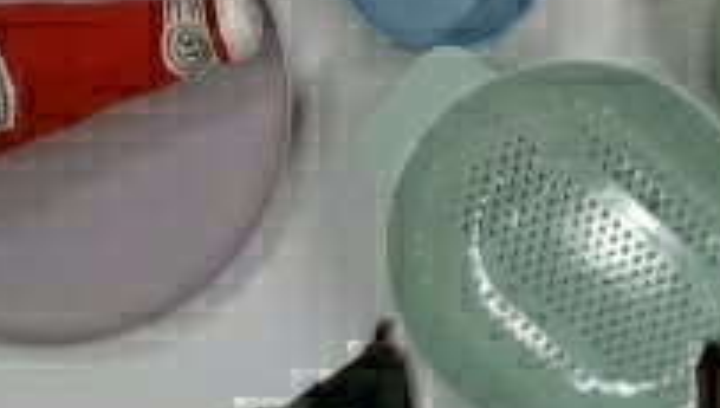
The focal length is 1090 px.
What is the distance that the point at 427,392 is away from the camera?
0.578 meters

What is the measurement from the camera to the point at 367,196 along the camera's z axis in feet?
1.892

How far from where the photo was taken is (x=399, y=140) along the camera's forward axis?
21.97 inches

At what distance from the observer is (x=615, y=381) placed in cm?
53.1

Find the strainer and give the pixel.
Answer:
[629,289]

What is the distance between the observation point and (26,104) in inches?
20.72

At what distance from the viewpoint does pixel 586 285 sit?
0.531 meters

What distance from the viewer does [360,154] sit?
58.1cm
